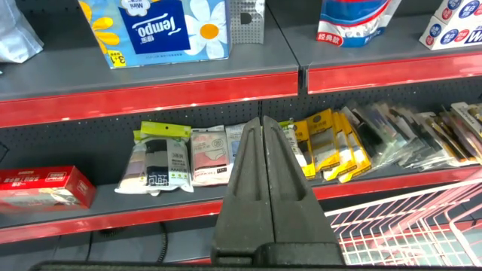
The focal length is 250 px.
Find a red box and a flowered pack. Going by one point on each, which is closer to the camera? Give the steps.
Red box: at (54, 188), depth: about 61.0 cm
Flowered pack: at (149, 31), depth: about 37.5 cm
Comparison: 37.5 < 61.0
Answer: flowered pack
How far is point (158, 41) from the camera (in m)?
0.388
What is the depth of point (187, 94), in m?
0.399
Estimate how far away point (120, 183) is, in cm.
72.0
